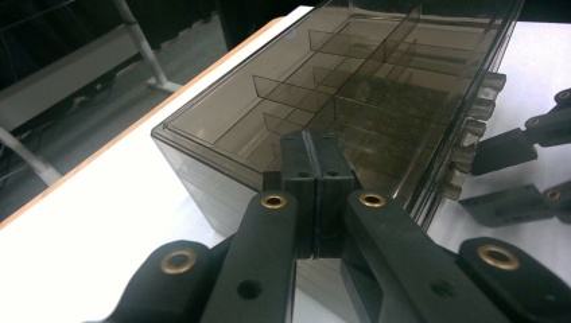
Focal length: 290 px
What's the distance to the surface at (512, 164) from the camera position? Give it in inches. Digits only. 7.8
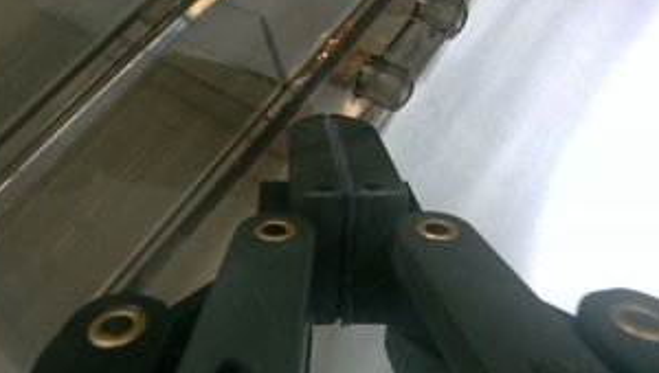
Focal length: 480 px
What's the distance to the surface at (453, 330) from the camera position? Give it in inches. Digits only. 2.2
